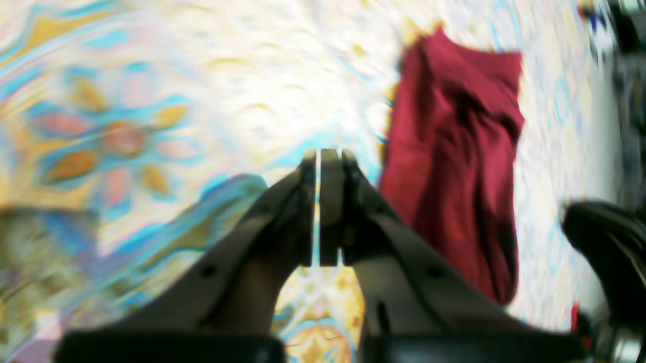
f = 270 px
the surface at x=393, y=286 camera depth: 6.9 cm
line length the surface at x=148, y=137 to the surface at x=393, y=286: 12.7 cm
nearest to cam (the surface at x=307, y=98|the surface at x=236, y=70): The surface at x=236, y=70
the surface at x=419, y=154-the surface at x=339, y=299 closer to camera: The surface at x=339, y=299
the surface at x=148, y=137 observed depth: 12.9 cm
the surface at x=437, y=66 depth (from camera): 25.4 cm
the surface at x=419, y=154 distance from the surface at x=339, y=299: 13.9 cm
